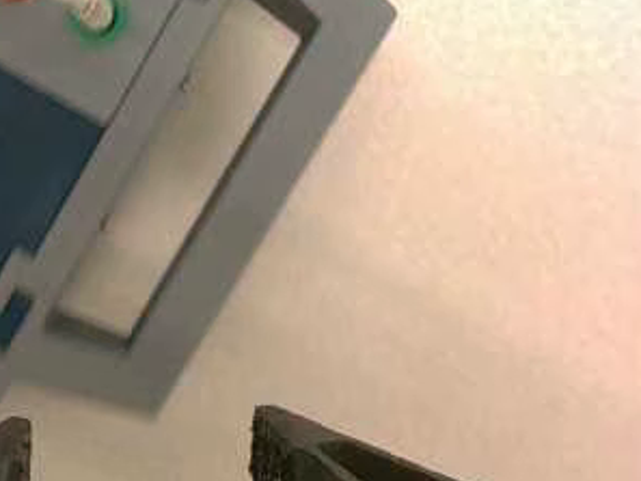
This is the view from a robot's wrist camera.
the surface at column 145, row 257 z distance from camera	310 mm
depth reading for the surface at column 480, row 18	325 mm
the surface at column 232, row 311 camera range	316 mm
measured depth of the surface at column 318, row 369	324 mm
camera-to-surface at column 557, row 39 distance	330 mm
distance camera to the surface at column 538, row 16	328 mm
the surface at column 581, row 89 camera depth	332 mm
